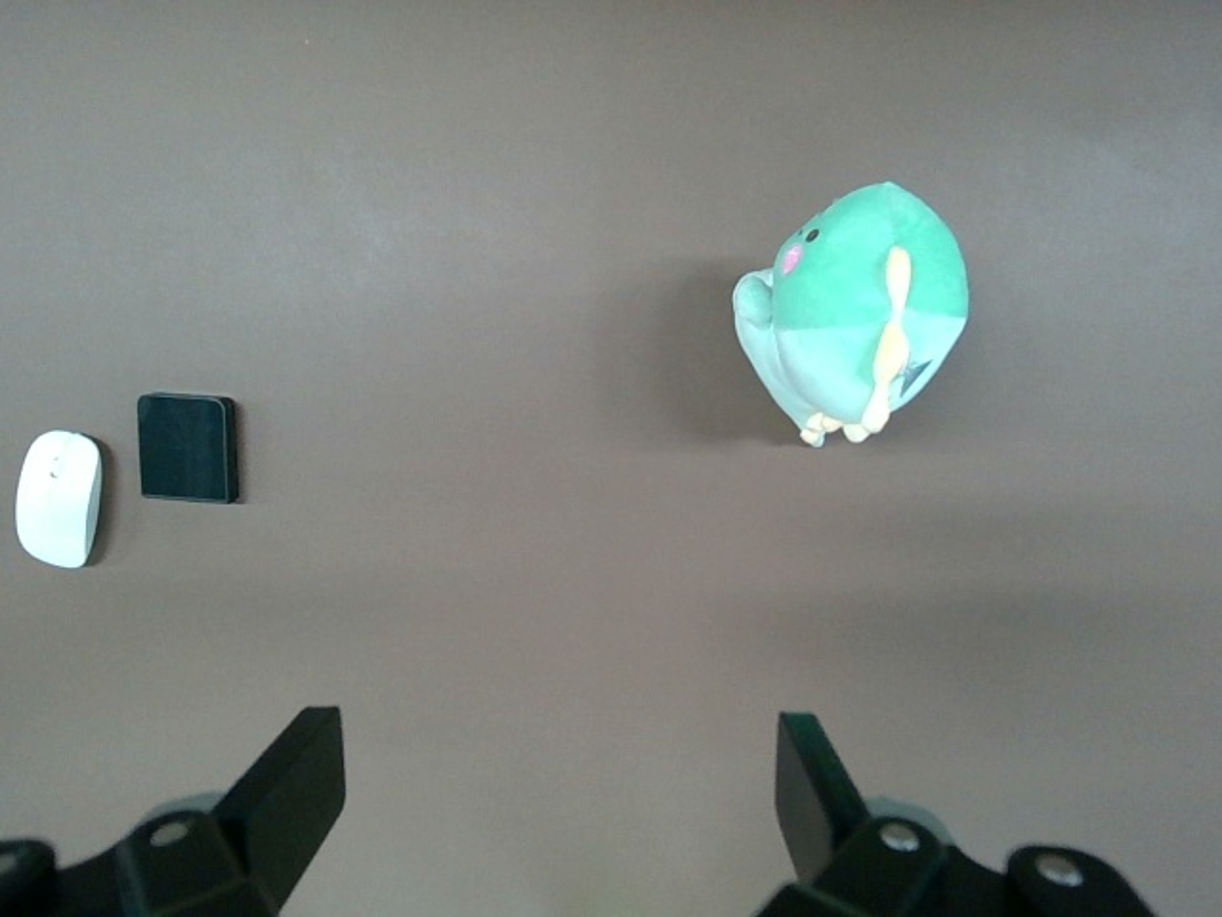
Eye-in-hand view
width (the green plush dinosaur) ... 4.3 inches.
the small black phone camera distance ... 22.9 inches.
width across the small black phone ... 3.0 inches.
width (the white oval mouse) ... 2.5 inches.
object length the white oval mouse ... 4.4 inches.
